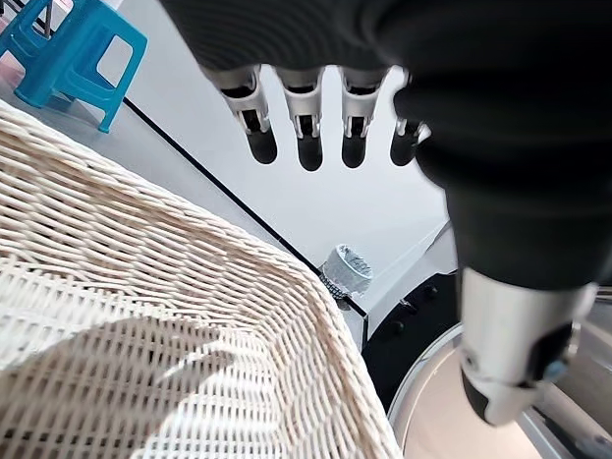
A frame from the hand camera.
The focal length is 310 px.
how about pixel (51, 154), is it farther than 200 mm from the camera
no

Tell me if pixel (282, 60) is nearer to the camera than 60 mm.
no

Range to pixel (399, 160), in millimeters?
164 mm

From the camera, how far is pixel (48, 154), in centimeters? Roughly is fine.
15 cm

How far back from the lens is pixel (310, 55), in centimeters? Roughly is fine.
7 cm

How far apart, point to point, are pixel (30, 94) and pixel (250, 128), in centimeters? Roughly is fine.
114 cm

